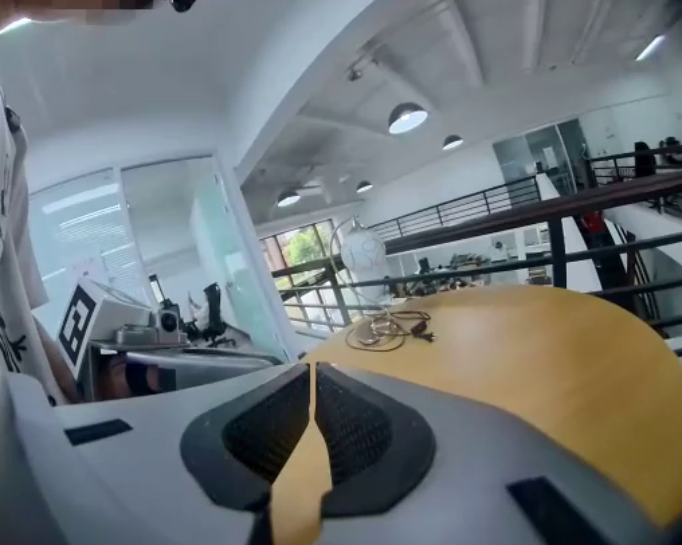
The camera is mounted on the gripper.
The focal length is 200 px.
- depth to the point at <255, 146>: 1.51 m
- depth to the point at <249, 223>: 1.79 m
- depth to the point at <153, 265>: 2.33 m
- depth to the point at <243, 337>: 2.75 m
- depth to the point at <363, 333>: 0.70 m
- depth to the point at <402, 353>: 0.57 m
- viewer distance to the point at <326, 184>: 5.18 m
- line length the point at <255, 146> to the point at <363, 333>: 1.75 m
